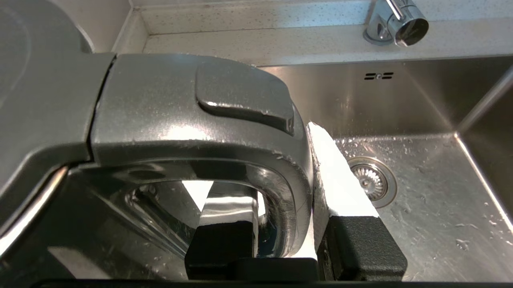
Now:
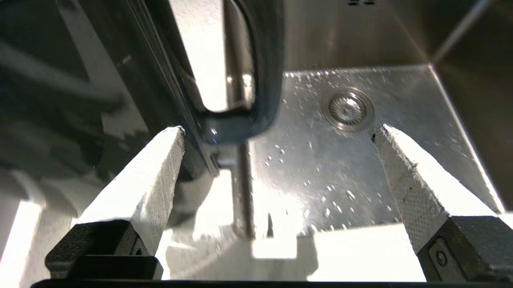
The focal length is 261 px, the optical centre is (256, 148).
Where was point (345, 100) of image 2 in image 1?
[364, 171]
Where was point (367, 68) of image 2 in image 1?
[386, 136]
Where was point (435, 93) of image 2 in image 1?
[465, 165]
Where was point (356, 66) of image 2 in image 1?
[374, 134]
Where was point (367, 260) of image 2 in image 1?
out of view
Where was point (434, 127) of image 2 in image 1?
[466, 204]
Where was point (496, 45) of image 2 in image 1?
out of view
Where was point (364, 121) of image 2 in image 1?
[385, 196]
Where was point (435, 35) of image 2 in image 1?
[460, 105]
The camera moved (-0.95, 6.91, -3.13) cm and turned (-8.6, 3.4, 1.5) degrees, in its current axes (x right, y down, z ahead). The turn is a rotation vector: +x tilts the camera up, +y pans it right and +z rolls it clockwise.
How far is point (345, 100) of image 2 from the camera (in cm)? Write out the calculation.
Match in image 1: (364, 171)
Lens distortion: small
Without the rotation = (364, 171) rotated by (8.6, -3.4, -1.5) degrees = (346, 129)
Disparity in y = 129 - 100 = 29 px
Pixels from centre = 129 - 148 = -19 px
Depth = (focal length * move down - pixels from centre * move ahead) / disparity = (261 * 6.91 - (-19) * (-3.13)) / 29 = (1803.51 - 59.47) / 29 = 1744.04 / 29 = 60.1 cm
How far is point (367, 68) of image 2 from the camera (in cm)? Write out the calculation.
Match in image 1: (386, 136)
Lens distortion: small
Without the rotation = (386, 136) rotated by (8.6, -3.4, -1.5) degrees = (369, 94)
Disparity in y = 94 - 68 = 26 px
Pixels from centre = 94 - 148 = -54 px
Depth = (focal length * move down - pixels from centre * move ahead) / disparity = (261 * 6.91 - (-54) * (-3.13)) / 26 = (1803.51 - 169.02) / 26 = 1634.49 / 26 = 62.9 cm
